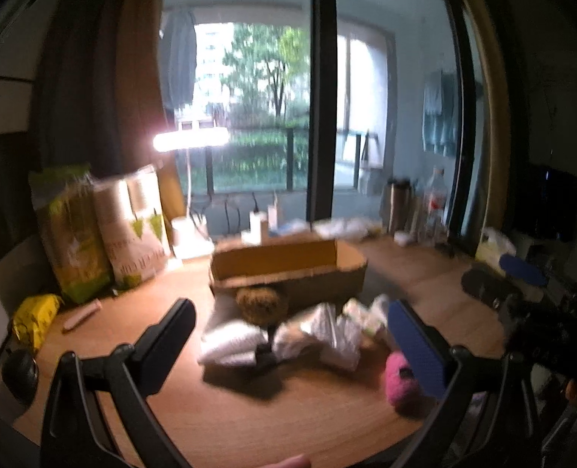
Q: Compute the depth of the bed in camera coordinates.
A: I can't tell, because I don't see any bed.
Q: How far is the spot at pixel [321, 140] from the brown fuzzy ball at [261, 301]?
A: Measured point to point, the spot at pixel [321, 140] and the brown fuzzy ball at [261, 301] are 559 millimetres apart.
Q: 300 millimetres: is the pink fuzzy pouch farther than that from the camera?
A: No
